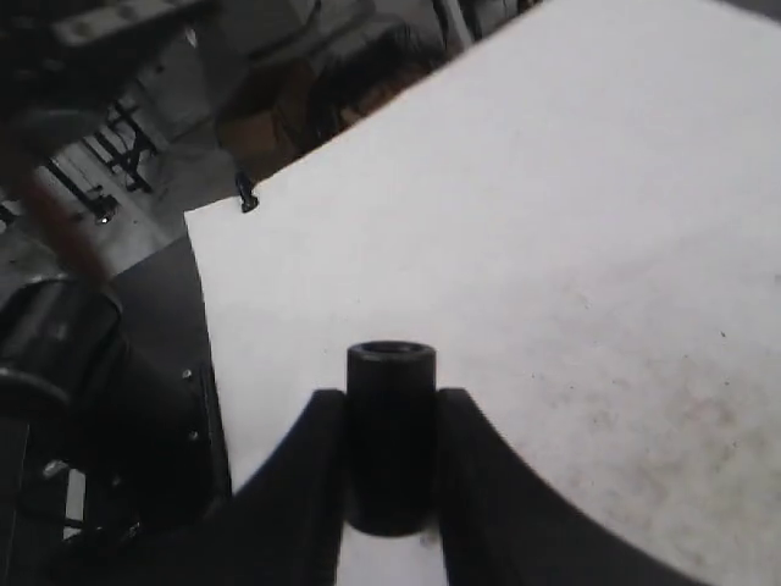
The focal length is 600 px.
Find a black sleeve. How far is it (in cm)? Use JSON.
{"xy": [391, 427], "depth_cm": 10.8}
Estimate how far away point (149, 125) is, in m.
2.94
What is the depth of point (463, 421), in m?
0.10
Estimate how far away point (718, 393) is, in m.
0.36
